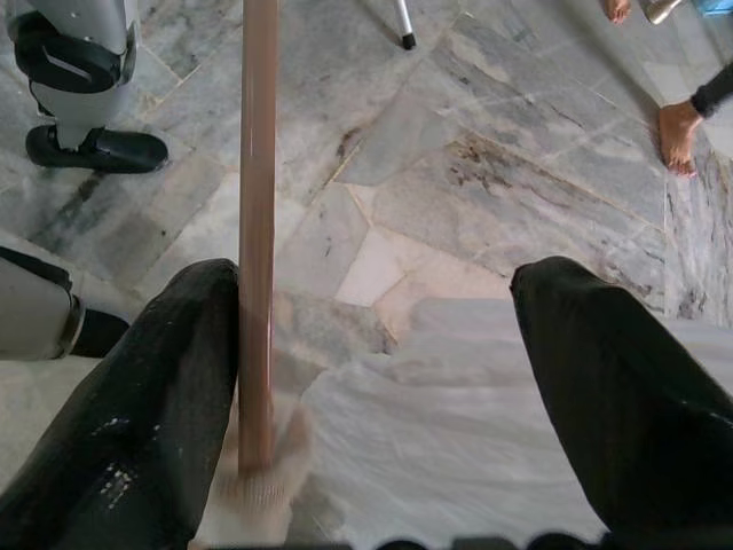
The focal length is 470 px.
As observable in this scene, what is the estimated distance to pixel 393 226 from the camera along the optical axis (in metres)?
0.928

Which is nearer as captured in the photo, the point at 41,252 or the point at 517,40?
the point at 41,252

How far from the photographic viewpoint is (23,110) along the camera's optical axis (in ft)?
2.383

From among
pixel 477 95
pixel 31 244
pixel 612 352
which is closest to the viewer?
pixel 612 352

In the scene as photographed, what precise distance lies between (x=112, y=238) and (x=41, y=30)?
1.376ft

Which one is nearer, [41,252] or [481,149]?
[41,252]

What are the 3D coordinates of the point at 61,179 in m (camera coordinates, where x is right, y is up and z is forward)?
(-0.470, 0.141, 0.729)

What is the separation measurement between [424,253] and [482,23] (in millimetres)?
612

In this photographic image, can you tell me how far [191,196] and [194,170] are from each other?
1.88 inches

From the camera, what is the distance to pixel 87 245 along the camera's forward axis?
0.722 m

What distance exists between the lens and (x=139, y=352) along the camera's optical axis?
0.064m

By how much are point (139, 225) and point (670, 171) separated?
53.28 inches

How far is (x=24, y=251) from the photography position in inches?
27.30

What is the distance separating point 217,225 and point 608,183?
972 millimetres

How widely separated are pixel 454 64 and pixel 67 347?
3.180 ft

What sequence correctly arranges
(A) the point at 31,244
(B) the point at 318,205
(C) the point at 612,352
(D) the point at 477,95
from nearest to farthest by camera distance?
(C) the point at 612,352 < (A) the point at 31,244 < (B) the point at 318,205 < (D) the point at 477,95

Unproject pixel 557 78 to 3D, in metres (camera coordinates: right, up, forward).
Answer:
(0.495, 0.489, 1.190)

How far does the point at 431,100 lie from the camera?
1.024 m

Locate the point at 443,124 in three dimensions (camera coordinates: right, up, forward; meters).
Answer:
(0.176, 0.319, 1.025)

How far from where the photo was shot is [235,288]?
87 millimetres

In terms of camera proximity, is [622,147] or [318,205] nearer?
[318,205]

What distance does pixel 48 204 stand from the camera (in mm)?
714

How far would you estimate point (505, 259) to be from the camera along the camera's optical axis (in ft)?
3.345
